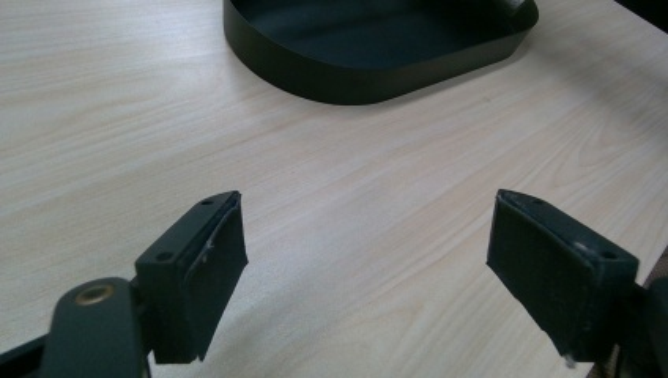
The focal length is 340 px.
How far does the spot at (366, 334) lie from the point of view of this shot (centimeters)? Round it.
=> 15 cm
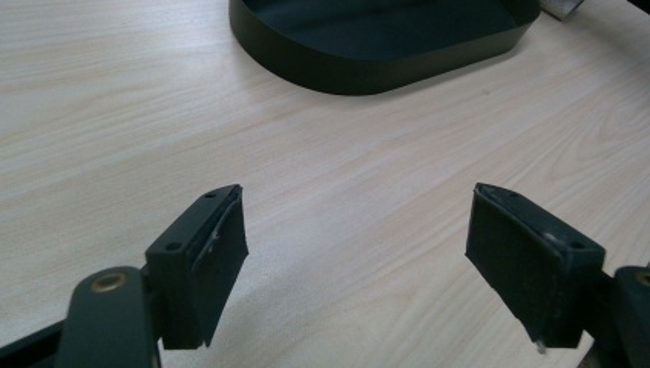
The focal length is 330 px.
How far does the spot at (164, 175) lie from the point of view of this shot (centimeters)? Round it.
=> 16 cm
